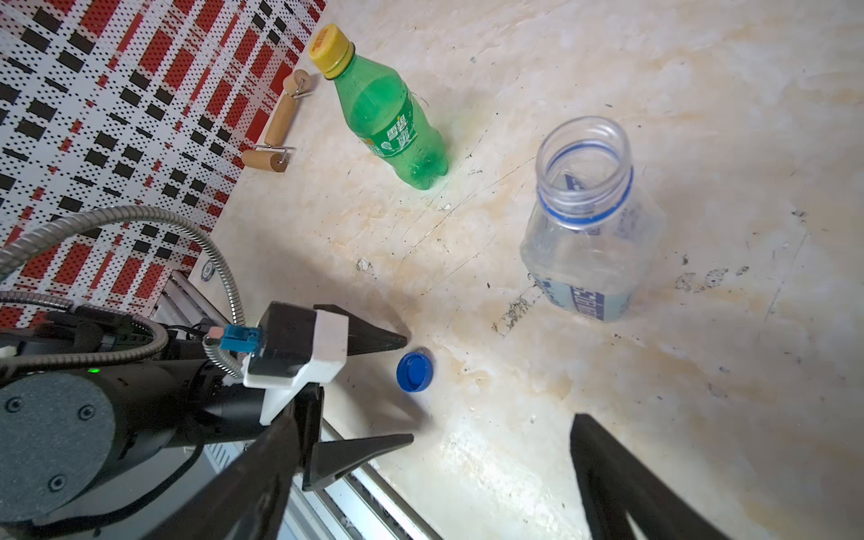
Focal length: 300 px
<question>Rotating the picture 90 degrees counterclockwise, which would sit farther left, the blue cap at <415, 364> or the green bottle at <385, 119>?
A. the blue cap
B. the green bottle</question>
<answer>B</answer>
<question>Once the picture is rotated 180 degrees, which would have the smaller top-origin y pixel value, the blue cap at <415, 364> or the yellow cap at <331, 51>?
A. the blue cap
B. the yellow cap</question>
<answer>A</answer>
